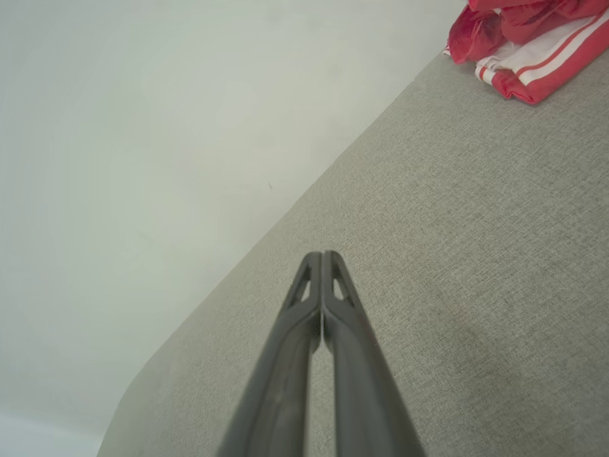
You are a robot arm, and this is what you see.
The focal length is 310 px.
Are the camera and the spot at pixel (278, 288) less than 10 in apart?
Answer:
No.
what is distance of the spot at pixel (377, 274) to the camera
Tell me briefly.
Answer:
About 9.5 in.
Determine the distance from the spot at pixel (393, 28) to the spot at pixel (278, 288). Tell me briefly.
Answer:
Close to 18.8 in.
